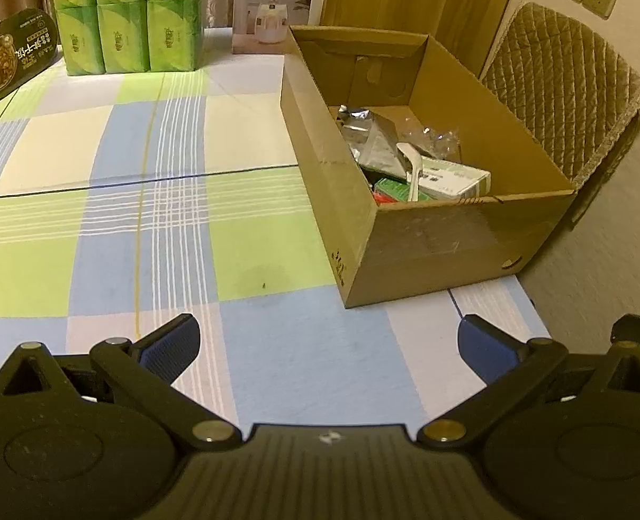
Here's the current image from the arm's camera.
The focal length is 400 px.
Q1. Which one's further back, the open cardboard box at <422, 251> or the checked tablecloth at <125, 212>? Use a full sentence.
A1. From the camera's viewpoint, the farther of the open cardboard box at <422, 251> and the checked tablecloth at <125, 212> is the checked tablecloth.

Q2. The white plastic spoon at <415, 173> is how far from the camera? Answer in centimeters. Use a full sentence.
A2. From the viewpoint of this photo, the white plastic spoon at <415, 173> is 38.9 cm away.

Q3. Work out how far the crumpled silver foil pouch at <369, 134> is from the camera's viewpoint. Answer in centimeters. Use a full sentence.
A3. The crumpled silver foil pouch at <369, 134> appears at a camera distance of 40.6 cm.

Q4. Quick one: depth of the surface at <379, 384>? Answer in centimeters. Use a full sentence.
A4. Measured from the camera, the surface at <379, 384> is 31.7 cm away.

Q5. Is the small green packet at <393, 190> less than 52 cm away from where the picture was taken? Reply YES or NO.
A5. YES.

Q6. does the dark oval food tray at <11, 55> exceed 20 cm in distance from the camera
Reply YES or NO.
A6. YES.

